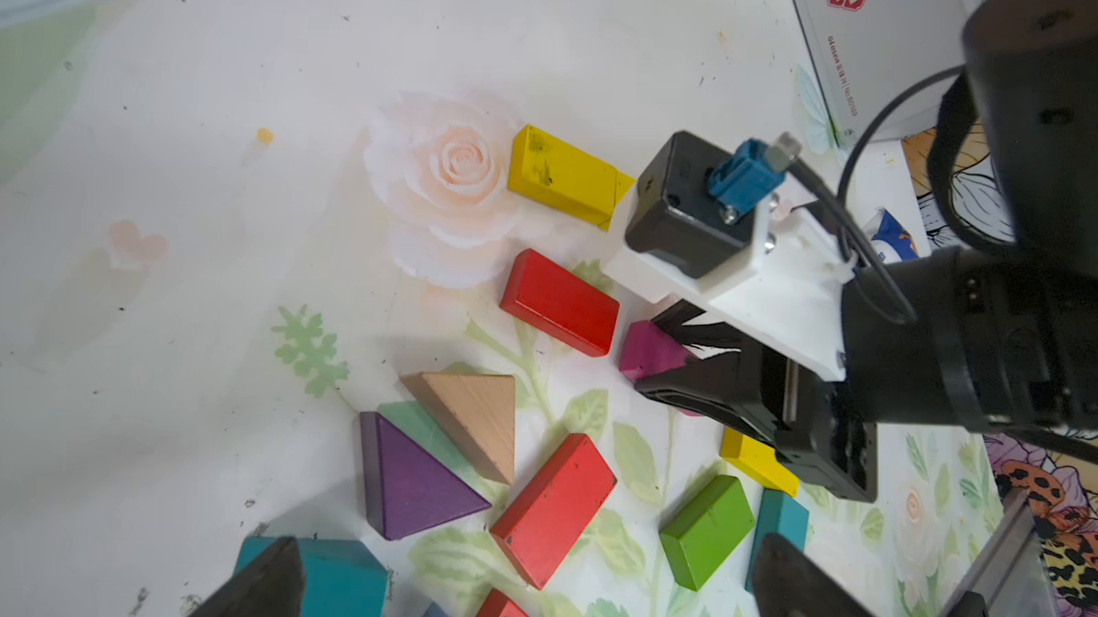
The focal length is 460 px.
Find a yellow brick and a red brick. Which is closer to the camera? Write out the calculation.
Yellow brick: at (559, 176), depth ≈ 24.4 cm
Red brick: at (550, 512), depth ≈ 20.8 cm
Comparison: 20.8 < 24.4
Closer: red brick
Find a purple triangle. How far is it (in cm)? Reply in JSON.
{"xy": [418, 495], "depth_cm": 16.5}
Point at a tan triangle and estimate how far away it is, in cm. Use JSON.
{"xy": [468, 404], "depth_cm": 18.2}
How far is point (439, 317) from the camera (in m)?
0.212
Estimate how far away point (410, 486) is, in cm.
16.4
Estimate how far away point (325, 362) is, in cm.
18.5
